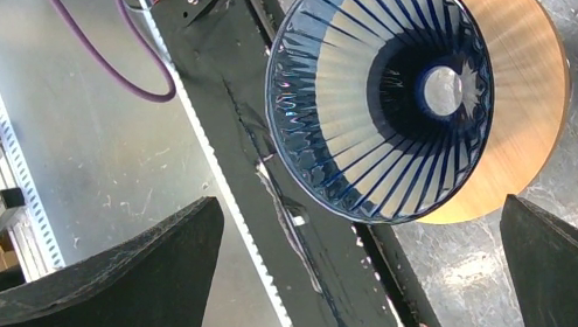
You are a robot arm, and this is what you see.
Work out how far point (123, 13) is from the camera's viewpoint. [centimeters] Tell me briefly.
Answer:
Point (123, 13) appears at a camera distance of 57.4 cm.
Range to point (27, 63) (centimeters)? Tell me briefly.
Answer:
The distance from the camera to point (27, 63) is 73.6 cm.
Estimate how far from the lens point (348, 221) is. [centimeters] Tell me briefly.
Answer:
Measured from the camera, point (348, 221) is 43.5 cm away.
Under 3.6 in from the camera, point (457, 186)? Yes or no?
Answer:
no
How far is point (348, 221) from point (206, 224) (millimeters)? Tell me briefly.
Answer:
The direct distance between point (348, 221) and point (206, 224) works out to 306 mm.
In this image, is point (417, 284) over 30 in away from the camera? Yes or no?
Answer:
no
